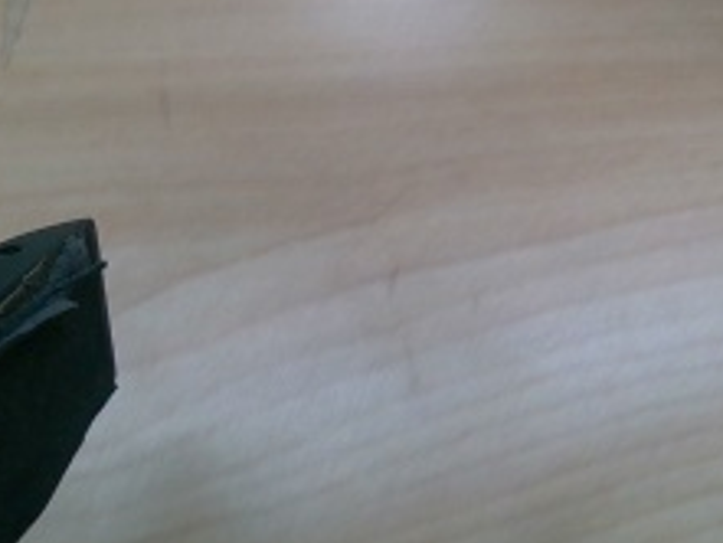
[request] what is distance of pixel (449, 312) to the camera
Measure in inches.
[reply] 5.7 in.
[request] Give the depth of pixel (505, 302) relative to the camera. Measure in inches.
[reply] 5.7 in.
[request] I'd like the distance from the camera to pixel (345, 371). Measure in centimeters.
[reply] 13.7 cm.
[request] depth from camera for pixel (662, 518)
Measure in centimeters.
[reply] 12.9 cm.
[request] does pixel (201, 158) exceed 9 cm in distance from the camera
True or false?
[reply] True.
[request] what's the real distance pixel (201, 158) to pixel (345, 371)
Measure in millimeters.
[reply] 57 mm.
